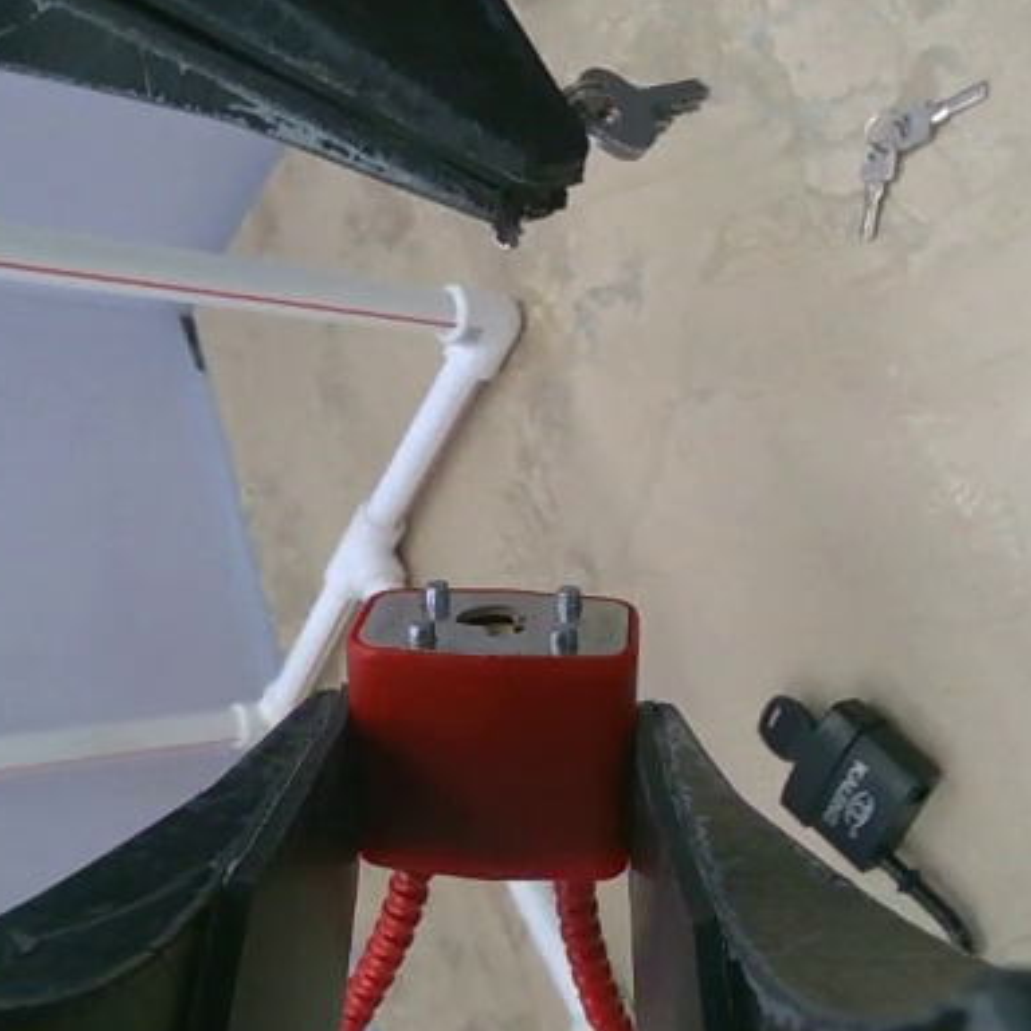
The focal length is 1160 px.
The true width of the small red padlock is 0.031 metres.
